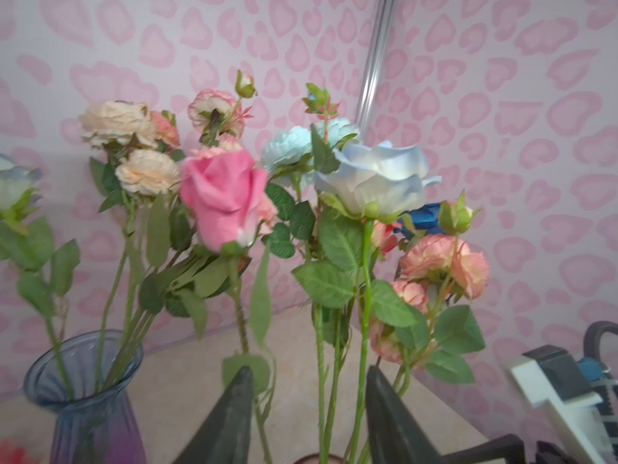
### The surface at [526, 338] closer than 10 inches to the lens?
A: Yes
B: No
B

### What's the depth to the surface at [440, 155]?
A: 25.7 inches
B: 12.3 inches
A

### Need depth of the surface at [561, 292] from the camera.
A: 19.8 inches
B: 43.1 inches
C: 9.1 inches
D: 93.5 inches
A

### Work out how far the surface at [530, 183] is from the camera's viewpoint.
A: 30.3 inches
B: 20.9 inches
B

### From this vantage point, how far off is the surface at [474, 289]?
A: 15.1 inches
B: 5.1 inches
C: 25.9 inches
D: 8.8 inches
D

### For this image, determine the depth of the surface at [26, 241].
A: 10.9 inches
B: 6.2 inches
A

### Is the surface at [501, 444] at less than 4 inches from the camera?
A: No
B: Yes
A

